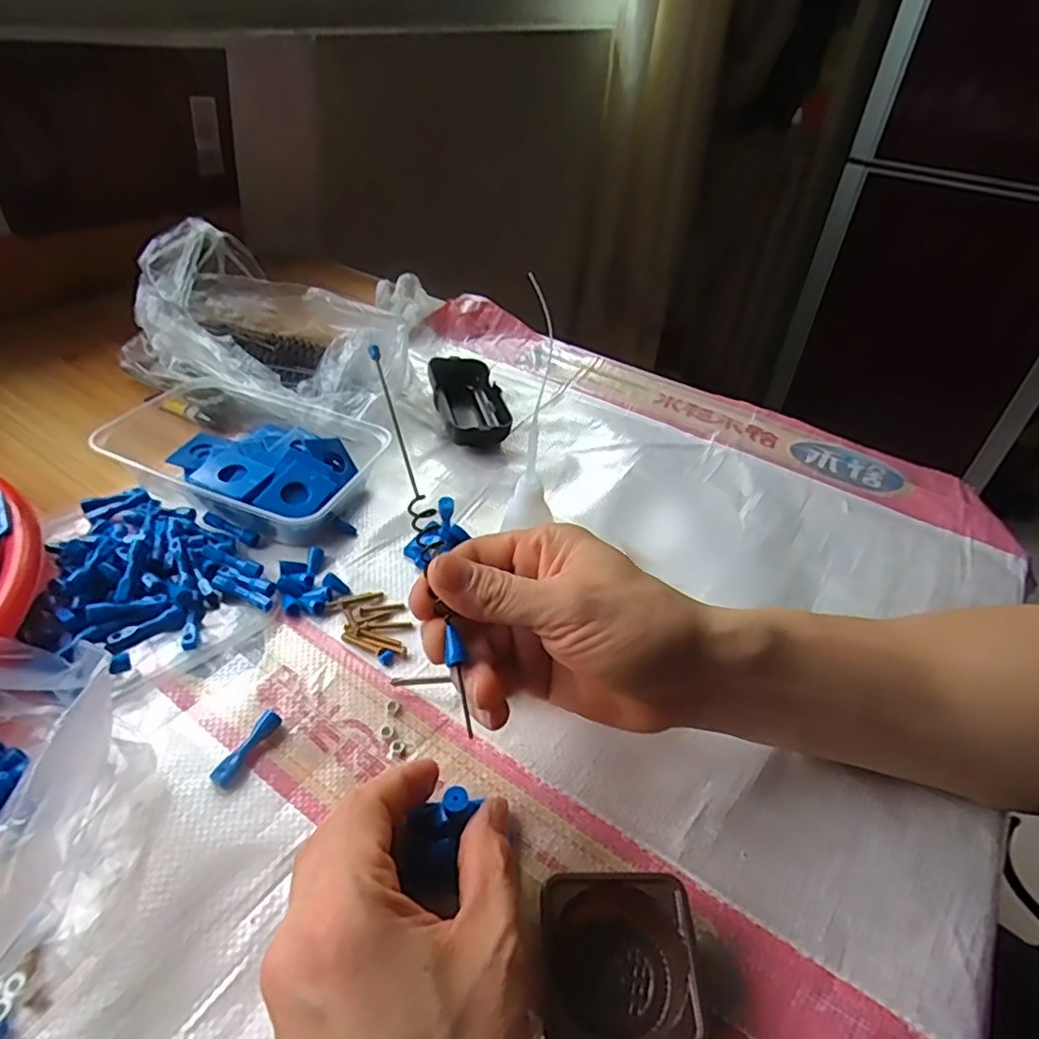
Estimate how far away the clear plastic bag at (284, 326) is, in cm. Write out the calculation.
Endpoints: (134, 294), (408, 345)
True span ~ 23.0 cm
Span in the image = sqrt((408 - 134)**2 + (345 - 294)**2) = 279 px
Focal length ~ 630 px
Distance = focal length * true span / span in the image = 630 * 23.0 / 279 = 51.9 cm
